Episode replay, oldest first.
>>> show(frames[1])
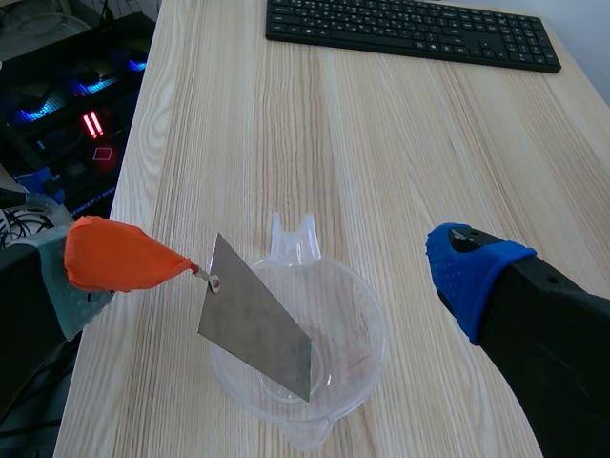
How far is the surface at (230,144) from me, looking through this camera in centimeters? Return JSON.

{"answer_cm": 37.3}

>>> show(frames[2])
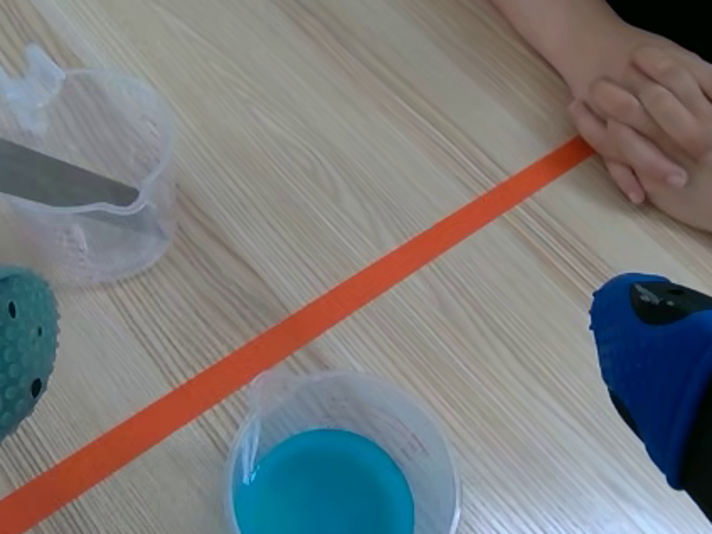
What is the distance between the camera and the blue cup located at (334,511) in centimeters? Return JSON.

{"answer_cm": 31.7}

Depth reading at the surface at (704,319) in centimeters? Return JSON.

{"answer_cm": 8.7}

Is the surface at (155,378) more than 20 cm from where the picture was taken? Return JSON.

{"answer": true}

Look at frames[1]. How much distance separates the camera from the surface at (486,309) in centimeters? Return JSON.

{"answer_cm": 9.2}

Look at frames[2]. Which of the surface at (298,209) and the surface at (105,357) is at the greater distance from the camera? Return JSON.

{"answer": "surface at (298,209)"}

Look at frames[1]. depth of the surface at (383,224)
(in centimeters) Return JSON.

{"answer_cm": 34.6}

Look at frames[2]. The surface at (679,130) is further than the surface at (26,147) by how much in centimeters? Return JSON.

{"answer_cm": 6.9}

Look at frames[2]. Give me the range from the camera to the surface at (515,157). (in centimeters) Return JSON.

{"answer_cm": 48.4}

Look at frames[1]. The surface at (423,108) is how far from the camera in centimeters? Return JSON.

{"answer_cm": 44.1}

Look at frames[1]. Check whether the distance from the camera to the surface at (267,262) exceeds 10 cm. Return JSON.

{"answer": true}

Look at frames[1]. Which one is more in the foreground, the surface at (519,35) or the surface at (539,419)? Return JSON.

{"answer": "surface at (539,419)"}

